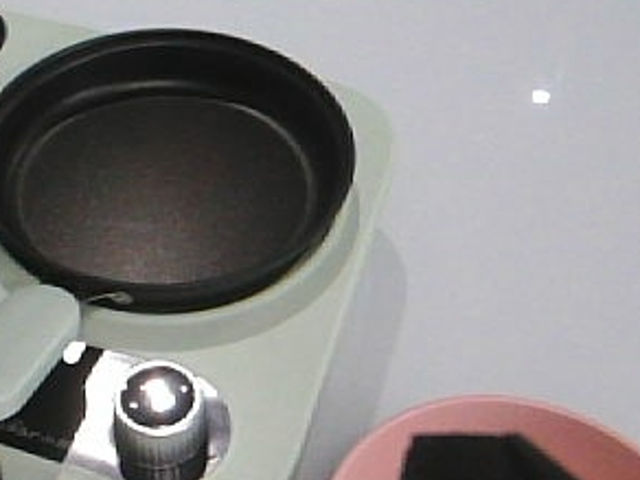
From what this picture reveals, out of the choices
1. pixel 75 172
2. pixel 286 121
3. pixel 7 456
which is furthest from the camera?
pixel 286 121

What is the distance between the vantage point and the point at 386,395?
0.476 meters

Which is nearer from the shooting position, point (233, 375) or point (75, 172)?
point (233, 375)

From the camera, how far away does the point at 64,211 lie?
17.86 inches

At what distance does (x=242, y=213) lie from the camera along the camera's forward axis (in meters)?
0.464

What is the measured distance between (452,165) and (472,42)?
0.110 meters

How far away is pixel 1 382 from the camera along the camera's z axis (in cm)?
34.2

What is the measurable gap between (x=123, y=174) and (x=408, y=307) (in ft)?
0.480

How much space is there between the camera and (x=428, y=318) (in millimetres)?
509

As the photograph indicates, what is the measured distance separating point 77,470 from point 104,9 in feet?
1.191

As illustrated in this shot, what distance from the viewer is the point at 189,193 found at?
18.55 inches

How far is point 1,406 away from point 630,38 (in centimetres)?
46.9

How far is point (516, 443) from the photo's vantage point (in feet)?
0.383

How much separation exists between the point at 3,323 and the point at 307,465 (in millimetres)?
148

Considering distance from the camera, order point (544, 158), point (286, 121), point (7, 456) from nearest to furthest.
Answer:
point (7, 456), point (286, 121), point (544, 158)

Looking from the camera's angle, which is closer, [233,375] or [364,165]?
[233,375]

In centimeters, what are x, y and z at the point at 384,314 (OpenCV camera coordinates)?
(2.9, 3.4, 50.9)

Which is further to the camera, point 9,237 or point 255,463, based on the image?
point 9,237

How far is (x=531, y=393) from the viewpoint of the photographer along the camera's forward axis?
19.06 inches

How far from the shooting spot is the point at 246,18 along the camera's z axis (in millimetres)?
658

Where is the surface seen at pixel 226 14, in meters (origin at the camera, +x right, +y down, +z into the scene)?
(-0.057, -0.139, 0.660)

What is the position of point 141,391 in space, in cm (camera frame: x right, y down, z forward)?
(-6.2, 5.3, 37.2)

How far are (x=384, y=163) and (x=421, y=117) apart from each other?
0.407ft
